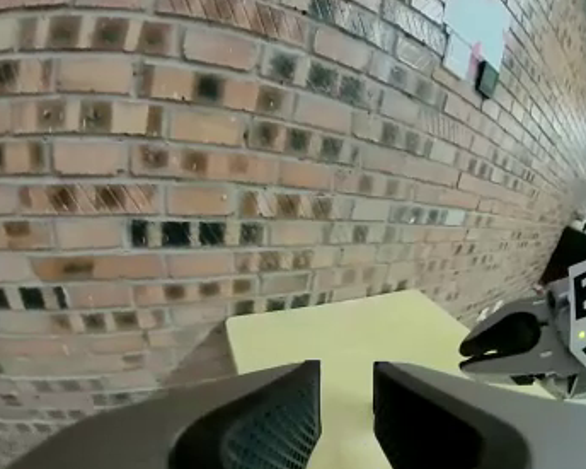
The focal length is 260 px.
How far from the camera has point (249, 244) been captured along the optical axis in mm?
501

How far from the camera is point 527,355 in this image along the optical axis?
0.542ft

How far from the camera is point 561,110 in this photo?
77.7 cm

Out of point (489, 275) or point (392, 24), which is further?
point (489, 275)

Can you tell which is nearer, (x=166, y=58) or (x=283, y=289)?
(x=166, y=58)

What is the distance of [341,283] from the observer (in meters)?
0.644

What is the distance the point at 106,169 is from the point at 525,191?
1.459 meters

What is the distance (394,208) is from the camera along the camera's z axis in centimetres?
60.8

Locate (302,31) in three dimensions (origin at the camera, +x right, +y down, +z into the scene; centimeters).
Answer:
(0.3, -33.5, 36.6)

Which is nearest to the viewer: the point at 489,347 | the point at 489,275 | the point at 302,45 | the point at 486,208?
the point at 489,347

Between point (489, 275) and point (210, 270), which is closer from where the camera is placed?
point (210, 270)

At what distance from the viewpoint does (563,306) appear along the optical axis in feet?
0.490

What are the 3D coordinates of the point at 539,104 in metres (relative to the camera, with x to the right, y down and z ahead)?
(0.963, -0.546, 0.684)

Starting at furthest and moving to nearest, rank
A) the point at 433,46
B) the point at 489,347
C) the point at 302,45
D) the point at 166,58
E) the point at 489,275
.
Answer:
the point at 489,275 > the point at 433,46 > the point at 302,45 > the point at 166,58 > the point at 489,347

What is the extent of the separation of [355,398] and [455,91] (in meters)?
0.733

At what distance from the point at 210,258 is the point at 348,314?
35.7 centimetres

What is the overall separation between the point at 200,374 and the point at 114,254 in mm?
360

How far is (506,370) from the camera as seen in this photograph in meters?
0.176

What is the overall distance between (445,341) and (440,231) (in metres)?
0.351

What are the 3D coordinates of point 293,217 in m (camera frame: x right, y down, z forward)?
(0.001, -0.034, 0.512)

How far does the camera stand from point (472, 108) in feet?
1.849

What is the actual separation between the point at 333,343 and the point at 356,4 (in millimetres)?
668

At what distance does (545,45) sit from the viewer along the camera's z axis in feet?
1.847
